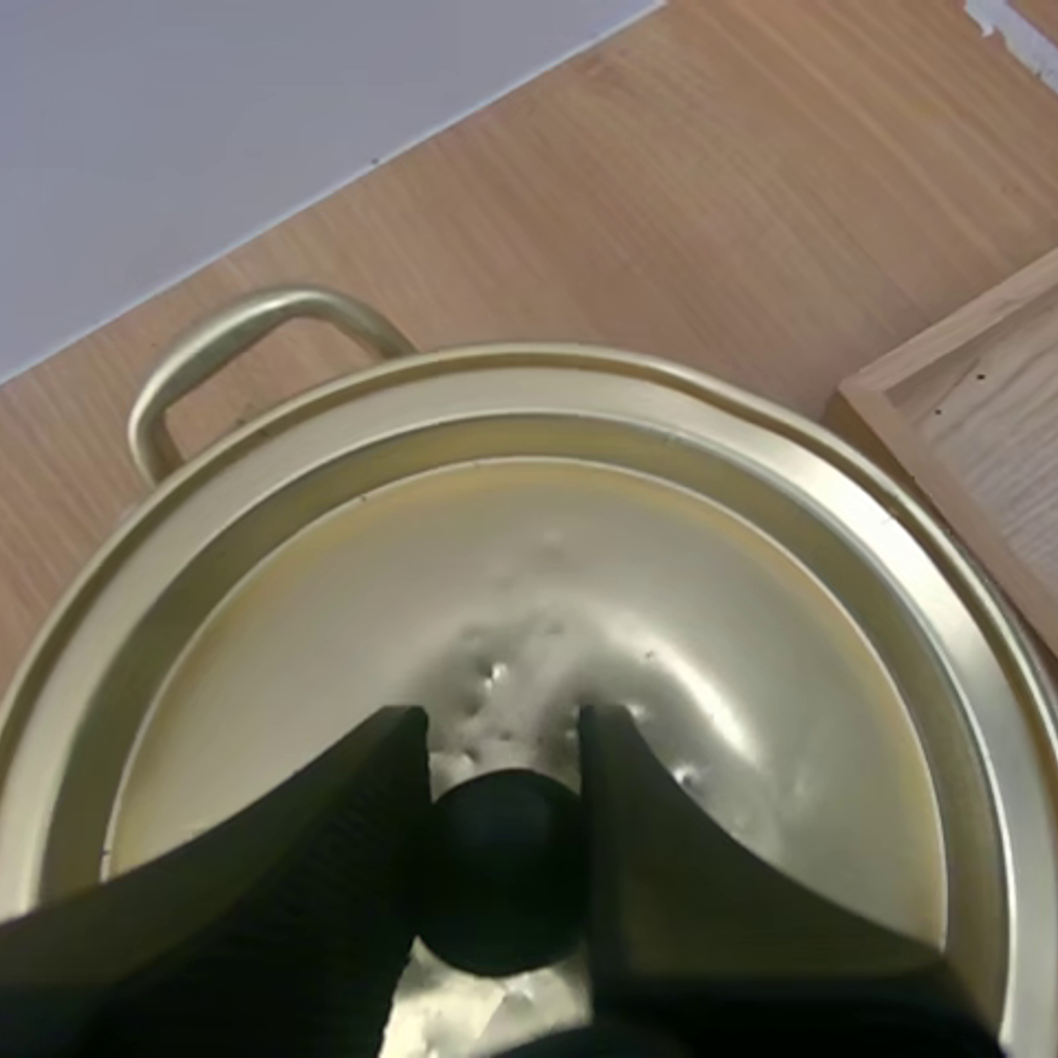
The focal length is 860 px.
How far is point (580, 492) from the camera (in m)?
0.146
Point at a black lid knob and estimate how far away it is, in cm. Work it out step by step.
Pixel: (508, 865)
Endpoints: (501, 770), (501, 977)
Size in the image = 977 − 770 = 207 px
True size ≈ 2.6 cm
Distance = focal length × true size / size in the image = 860 × 2.6 / 207 = 10.8 cm
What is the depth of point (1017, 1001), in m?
0.125
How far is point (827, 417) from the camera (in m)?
0.220
